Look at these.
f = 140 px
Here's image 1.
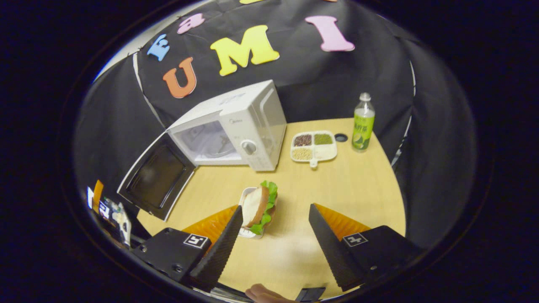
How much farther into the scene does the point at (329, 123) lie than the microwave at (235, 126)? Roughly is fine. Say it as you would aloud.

twenty-seven centimetres

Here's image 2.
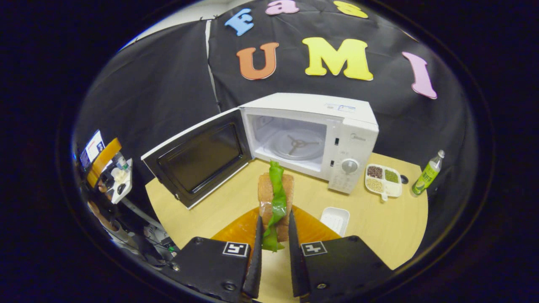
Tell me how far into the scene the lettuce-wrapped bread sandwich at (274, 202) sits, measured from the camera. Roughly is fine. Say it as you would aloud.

twelve centimetres

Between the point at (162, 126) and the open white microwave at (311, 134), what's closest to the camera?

the open white microwave at (311, 134)

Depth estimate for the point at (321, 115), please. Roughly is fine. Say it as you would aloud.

twenty-nine centimetres

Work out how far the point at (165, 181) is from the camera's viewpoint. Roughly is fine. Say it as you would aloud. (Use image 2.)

twenty-seven centimetres

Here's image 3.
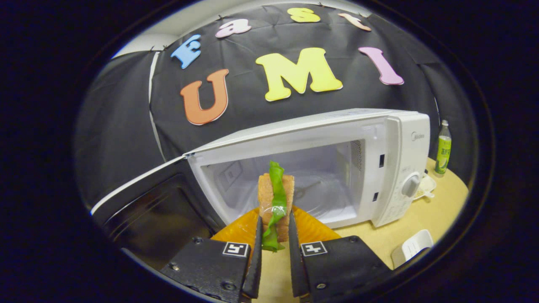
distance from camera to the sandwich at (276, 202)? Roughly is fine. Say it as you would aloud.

twelve centimetres

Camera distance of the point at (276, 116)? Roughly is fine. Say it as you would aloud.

fifty-four centimetres

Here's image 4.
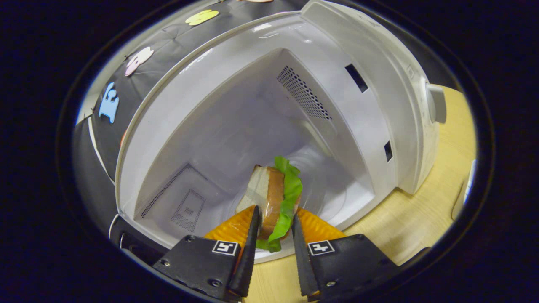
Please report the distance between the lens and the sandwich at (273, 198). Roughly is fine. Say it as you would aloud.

eleven centimetres

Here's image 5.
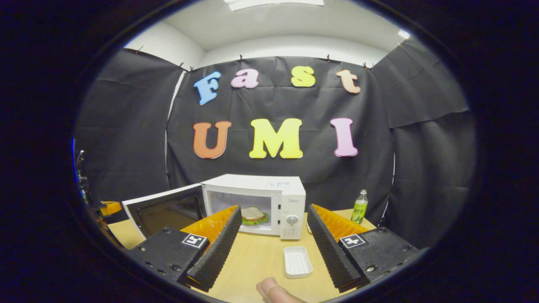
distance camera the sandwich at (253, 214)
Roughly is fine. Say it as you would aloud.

fifty-four centimetres

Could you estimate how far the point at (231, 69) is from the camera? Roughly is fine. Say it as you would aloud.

eighty-four centimetres

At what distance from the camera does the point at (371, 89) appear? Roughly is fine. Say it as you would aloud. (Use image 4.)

seven centimetres

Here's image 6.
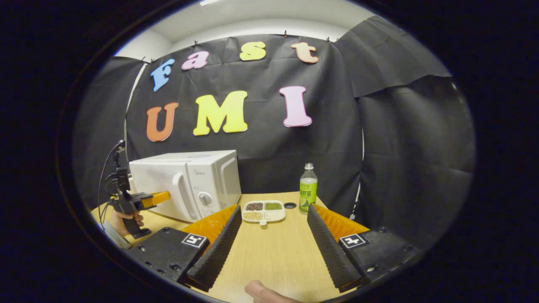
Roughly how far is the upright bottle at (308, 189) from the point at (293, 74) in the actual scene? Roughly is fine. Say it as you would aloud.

seventy-seven centimetres

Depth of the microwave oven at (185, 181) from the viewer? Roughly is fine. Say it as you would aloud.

thirty-three centimetres

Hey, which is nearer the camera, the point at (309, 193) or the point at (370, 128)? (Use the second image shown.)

the point at (370, 128)

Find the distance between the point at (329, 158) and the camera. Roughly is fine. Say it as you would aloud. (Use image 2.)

thirty-six centimetres

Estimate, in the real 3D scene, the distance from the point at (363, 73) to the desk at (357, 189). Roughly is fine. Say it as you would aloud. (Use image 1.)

fifty-eight centimetres

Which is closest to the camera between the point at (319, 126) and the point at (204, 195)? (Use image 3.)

the point at (319, 126)

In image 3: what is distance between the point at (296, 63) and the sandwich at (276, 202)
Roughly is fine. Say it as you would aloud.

sixty centimetres

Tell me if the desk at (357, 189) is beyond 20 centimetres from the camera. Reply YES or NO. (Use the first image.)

YES

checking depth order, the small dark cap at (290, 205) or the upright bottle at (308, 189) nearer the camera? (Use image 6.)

the upright bottle

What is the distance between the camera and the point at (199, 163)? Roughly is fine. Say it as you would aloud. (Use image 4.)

thirty centimetres

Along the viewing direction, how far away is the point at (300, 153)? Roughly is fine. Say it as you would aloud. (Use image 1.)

forty-six centimetres

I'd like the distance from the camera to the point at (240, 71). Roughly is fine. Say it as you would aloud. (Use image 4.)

six centimetres

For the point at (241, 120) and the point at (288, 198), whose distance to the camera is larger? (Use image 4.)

the point at (241, 120)

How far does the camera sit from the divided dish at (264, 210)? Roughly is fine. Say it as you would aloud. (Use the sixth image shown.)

forty-nine centimetres

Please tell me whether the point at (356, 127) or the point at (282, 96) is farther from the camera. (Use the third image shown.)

the point at (282, 96)

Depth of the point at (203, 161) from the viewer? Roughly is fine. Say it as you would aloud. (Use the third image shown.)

twenty-one centimetres

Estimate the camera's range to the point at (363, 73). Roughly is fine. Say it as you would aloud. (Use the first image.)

forty-one centimetres

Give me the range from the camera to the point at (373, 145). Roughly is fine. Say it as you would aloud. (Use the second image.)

twenty-three centimetres

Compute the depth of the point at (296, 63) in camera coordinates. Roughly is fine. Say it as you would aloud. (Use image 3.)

forty-five centimetres

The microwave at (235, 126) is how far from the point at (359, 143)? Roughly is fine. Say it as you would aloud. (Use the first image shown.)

thirty-eight centimetres

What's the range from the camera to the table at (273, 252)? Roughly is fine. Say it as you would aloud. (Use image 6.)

twenty-six centimetres

